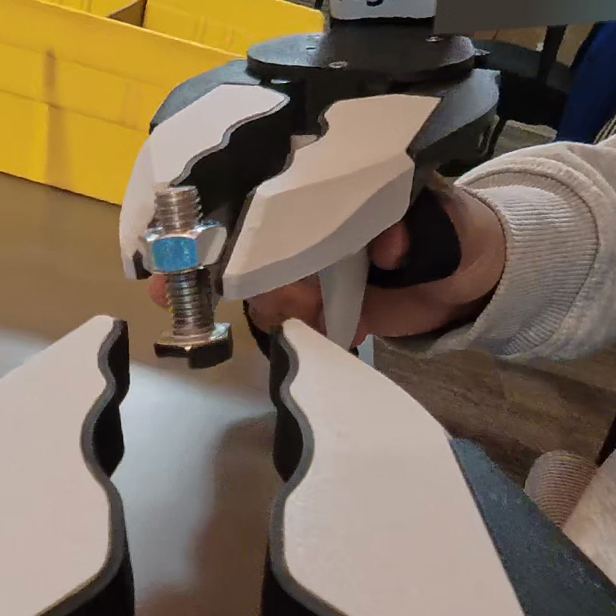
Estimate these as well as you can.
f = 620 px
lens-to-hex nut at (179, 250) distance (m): 0.122
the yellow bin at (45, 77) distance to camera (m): 0.331
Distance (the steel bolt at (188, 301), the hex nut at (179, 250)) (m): 0.012
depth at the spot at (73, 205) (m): 0.365
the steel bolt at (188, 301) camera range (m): 0.128
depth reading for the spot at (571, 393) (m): 1.853
